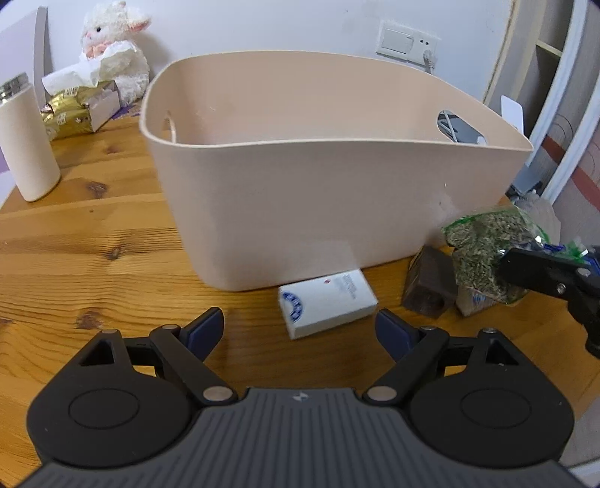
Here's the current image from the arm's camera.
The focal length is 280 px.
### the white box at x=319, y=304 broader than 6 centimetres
No.

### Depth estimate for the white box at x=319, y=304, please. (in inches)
6.8 inches.

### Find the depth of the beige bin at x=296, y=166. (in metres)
0.107 metres.

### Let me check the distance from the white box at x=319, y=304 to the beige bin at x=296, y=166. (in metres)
0.096 metres.

